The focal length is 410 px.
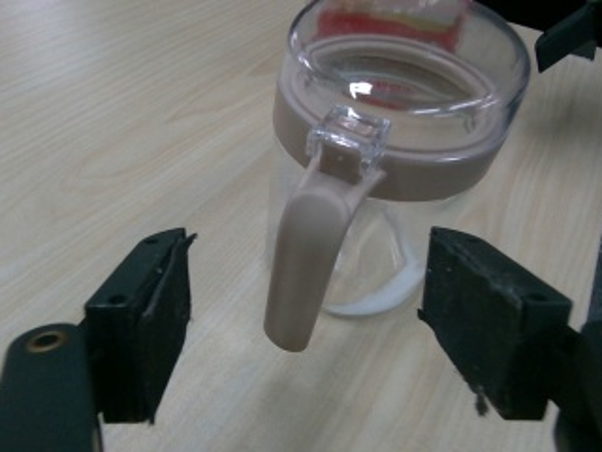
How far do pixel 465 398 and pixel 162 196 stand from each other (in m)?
0.18

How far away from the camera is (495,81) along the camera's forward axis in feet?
0.49

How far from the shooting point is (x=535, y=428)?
16.6cm

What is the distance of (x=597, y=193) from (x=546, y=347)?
0.822ft

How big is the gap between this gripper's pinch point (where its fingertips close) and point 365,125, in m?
0.04

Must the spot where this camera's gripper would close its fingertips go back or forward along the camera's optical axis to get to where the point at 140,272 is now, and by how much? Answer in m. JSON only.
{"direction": "back", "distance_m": 0.038}

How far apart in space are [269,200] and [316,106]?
0.11 metres

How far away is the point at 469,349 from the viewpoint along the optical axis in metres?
0.09

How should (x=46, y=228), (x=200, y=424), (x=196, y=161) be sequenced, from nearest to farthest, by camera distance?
(x=200, y=424) → (x=46, y=228) → (x=196, y=161)

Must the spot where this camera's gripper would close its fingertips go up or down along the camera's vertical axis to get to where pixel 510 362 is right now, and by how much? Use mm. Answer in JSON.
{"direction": "down", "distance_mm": 17}

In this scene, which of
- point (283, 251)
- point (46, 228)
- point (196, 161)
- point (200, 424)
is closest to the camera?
point (283, 251)

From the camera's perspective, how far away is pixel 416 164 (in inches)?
4.67

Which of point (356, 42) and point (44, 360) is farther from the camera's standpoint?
point (356, 42)

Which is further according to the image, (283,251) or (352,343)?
(352,343)

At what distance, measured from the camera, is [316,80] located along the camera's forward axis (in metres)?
0.13

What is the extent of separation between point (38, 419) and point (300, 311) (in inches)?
3.44

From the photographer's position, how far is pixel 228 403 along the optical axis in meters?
0.16

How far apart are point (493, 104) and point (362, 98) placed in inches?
1.89

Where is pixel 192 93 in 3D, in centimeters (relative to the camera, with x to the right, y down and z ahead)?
(-8.1, -9.9, 29.9)

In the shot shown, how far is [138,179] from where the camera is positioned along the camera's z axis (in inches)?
9.11

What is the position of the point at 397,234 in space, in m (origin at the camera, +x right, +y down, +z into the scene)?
(0.035, 0.003, 0.153)

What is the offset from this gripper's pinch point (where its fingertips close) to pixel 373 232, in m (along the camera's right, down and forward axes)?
(0.023, -0.005, 0.036)

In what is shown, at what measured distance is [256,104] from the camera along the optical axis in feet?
0.98

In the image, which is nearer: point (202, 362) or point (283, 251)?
point (283, 251)

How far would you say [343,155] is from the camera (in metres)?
0.11

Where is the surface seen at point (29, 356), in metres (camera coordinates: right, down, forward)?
(-0.041, 0.020, 0.059)

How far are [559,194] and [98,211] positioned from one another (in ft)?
0.91
